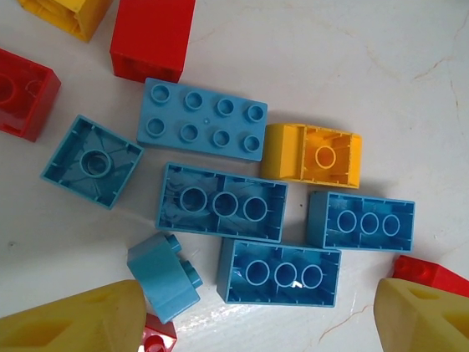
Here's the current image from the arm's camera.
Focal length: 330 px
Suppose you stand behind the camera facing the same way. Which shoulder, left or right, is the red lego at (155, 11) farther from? Right.
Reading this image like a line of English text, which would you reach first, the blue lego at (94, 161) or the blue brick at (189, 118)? The blue lego.
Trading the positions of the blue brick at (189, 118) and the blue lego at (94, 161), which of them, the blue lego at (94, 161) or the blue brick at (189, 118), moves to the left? The blue brick.
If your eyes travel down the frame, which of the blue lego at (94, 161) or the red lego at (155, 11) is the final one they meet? The blue lego.
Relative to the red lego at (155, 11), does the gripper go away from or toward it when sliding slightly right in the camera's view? Away from.
